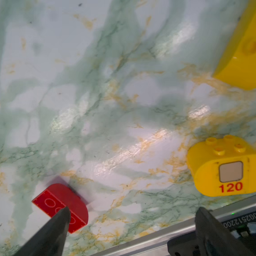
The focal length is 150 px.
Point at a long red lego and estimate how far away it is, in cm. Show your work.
Pixel: (60, 202)
Opposite edges: (44, 190), (86, 224)
Apparent size = √((86 − 44)² + (224 − 190)²) = 54 px
Real size ≈ 6.2 cm
Depth = focal length × real size / apparent size = 150 × 6.2 / 54 = 17.2 cm
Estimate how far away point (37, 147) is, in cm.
17.3
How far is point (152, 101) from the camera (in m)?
0.141
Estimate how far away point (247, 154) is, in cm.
12.2
